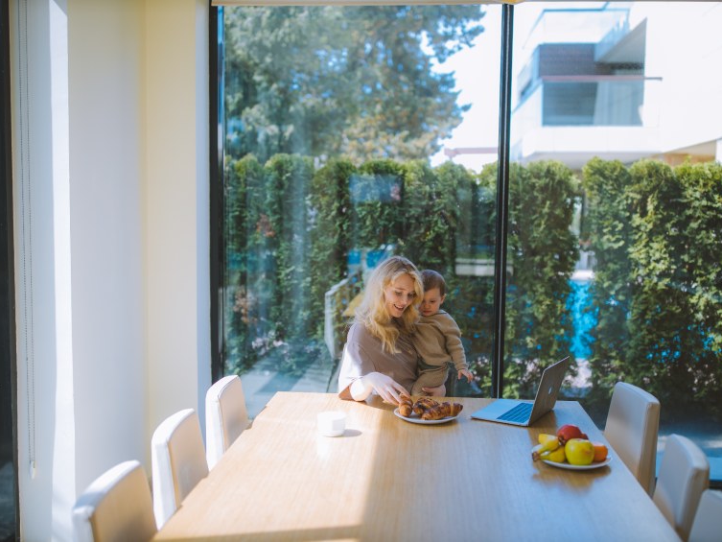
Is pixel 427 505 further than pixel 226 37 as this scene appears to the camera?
No

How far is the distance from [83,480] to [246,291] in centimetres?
147

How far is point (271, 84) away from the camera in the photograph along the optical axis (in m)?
4.42

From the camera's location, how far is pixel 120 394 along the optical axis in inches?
153

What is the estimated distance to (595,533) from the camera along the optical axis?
1.87 metres

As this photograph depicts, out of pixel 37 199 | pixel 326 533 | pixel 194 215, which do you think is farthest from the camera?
pixel 194 215

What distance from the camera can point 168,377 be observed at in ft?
13.9

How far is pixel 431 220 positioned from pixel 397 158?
414 millimetres

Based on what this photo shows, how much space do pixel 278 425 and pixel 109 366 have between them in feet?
4.25

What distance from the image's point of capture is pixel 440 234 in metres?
4.41

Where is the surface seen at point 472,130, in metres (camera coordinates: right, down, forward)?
(0.65, -0.81, 4.35)

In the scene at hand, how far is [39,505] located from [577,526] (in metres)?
2.53

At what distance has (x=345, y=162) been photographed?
443 cm

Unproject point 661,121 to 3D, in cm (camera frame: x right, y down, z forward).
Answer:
(174, -87, 432)

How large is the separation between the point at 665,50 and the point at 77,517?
4.02 metres

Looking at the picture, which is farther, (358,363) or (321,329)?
(321,329)

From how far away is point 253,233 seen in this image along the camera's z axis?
4.50 m

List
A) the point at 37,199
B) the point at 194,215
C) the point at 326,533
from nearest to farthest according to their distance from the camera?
the point at 326,533, the point at 37,199, the point at 194,215

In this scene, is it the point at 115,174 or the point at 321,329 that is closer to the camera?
the point at 115,174

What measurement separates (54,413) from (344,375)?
1319mm

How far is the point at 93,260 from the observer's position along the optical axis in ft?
11.6

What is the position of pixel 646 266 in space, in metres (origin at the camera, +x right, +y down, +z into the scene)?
(1.67, -0.03, 4.37)

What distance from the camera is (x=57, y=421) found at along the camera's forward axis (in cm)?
339
